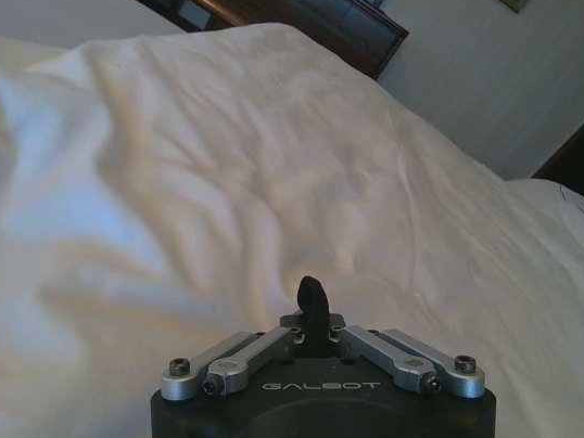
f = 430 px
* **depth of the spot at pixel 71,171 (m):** 0.236
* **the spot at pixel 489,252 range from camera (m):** 0.566
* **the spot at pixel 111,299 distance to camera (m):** 0.188
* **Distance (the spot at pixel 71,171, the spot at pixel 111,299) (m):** 0.089
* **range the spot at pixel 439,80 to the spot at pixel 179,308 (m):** 3.439
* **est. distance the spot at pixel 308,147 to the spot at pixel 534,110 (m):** 3.409
